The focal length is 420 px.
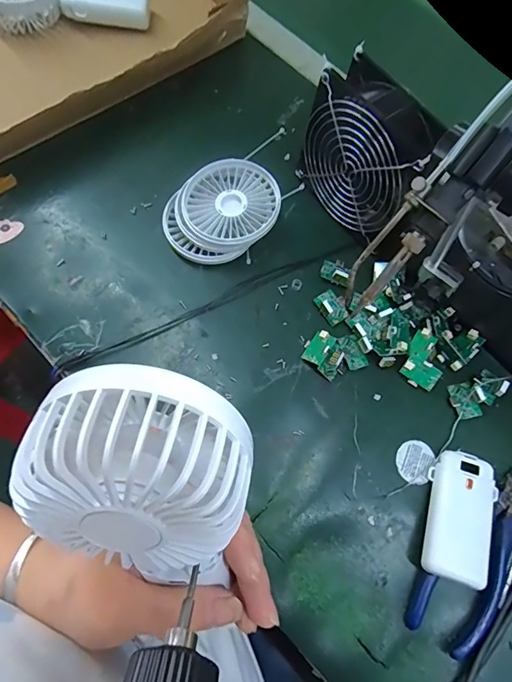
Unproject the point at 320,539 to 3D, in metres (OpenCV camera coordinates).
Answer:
(0.051, 0.154, 0.327)

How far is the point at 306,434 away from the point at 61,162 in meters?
0.364

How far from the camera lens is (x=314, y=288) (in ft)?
1.305

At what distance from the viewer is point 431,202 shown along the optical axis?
0.828ft

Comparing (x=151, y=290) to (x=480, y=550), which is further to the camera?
(x=151, y=290)

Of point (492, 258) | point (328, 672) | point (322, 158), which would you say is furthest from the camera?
point (322, 158)

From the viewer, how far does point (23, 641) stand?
21.1cm

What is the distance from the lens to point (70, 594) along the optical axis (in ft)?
0.702

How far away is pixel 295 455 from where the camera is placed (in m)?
0.346

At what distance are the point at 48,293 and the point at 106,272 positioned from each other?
53mm

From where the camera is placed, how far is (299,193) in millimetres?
432

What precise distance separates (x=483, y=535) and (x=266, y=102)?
472 millimetres

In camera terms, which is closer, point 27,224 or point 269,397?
point 269,397

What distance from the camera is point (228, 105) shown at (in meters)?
0.469

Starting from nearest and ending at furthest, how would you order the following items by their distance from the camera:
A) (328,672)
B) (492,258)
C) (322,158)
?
1. (328,672)
2. (492,258)
3. (322,158)

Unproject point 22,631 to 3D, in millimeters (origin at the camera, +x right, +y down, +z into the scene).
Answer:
(-119, 148, 214)

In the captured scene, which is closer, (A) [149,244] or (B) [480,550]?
(B) [480,550]

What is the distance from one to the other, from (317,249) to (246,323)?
107 mm

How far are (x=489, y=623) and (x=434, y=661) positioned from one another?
48 mm

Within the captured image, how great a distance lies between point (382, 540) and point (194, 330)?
23.1 centimetres

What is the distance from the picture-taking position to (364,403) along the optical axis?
0.361 metres

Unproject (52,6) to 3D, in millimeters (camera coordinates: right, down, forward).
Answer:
(-225, -370, 464)

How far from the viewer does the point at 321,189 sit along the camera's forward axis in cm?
40.4
